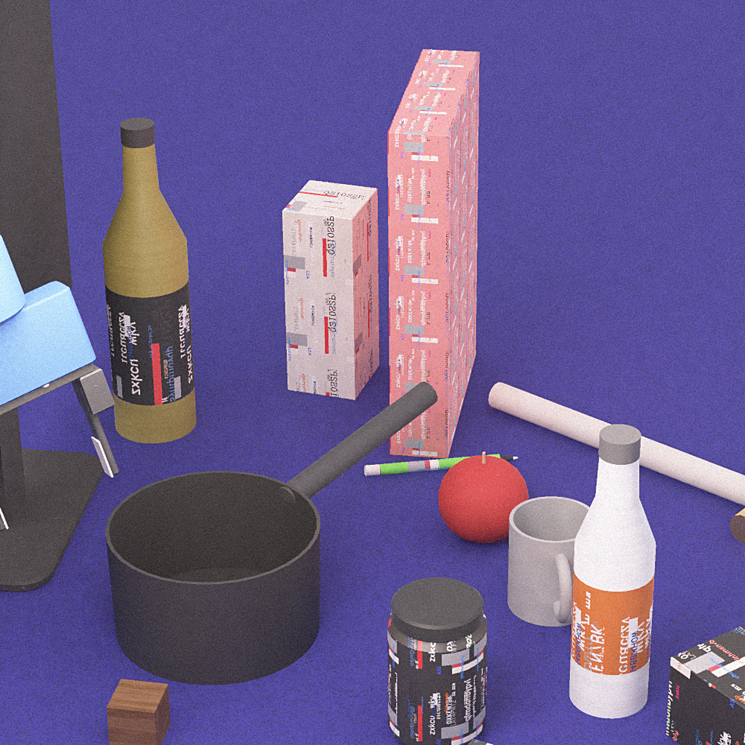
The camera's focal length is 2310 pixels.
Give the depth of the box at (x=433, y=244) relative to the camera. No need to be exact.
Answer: 2.0 m
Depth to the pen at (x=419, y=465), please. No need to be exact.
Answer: 2.1 m
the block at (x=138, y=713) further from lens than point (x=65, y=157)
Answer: No
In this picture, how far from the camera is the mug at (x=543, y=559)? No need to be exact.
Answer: 1.8 m
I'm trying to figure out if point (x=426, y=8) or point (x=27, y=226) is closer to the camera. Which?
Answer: Point (x=27, y=226)
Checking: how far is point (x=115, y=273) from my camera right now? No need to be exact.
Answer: 2.1 m
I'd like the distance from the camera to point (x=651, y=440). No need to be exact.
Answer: 2.1 m
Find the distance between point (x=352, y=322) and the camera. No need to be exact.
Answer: 2.2 m
